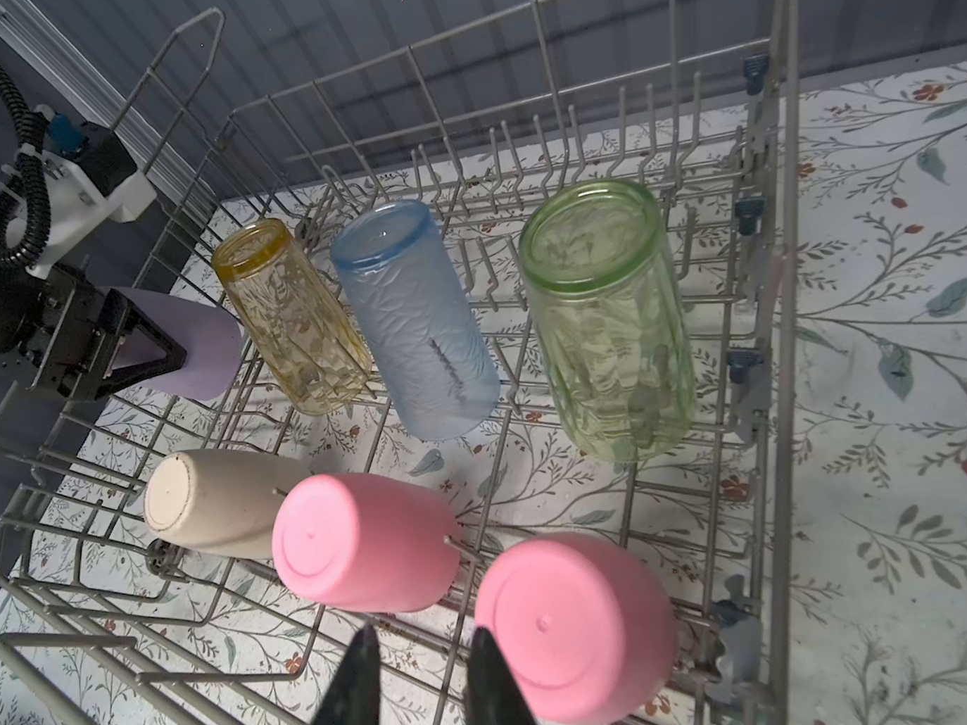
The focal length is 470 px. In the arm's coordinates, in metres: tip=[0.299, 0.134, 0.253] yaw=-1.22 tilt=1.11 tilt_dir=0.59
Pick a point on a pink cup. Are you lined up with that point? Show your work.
Pink cup: at (571, 605)
Spot straight below the gripper: (544, 686)
Gap right in the image: about 0.014 m
Gap up in the image: about 0.023 m
Image right, in the arm's axes = (cos(yaw), sin(yaw)) = (cos(-1.22), sin(-1.22)) = (0.344, -0.939)
Image up, in the arm's axes = (-sin(yaw), cos(yaw)) = (0.939, 0.344)
Move = gap right * image right + gap up * image up = 0.014 * (0.344, -0.939) + 0.023 * (0.939, 0.344) = (0.026, -0.005) m
Goal = tip + move = (0.299, 0.134) + (0.026, -0.005) = (0.325, 0.129) m
Distance to move = sqrt(0.026^2 + (-0.005)^2) = 0.026 m
Lined up (within 0.02 m)? 0.026 >= 0.02, so no
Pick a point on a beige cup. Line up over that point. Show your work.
Beige cup: at (210, 505)
Spot straight below the gripper: (544, 686)
Gap right in the image: about -0.203 m
Gap up in the image: about 0.096 m
Image right, in the arm's axes = (cos(yaw), sin(yaw)) = (cos(-1.22), sin(-1.22)) = (0.344, -0.939)
Image up, in the arm's axes = (-sin(yaw), cos(yaw)) = (0.939, 0.344)
Move = gap right * image right + gap up * image up = -0.203 * (0.344, -0.939) + 0.096 * (0.939, 0.344) = (0.020, 0.224) m
Goal = tip + move = (0.299, 0.134) + (0.020, 0.224) = (0.319, 0.358) m
Distance to move = sqrt(0.020^2 + 0.224^2) = 0.225 m
Lined up before the move (within 0.02 m)? 0.225 >= 0.02, so no
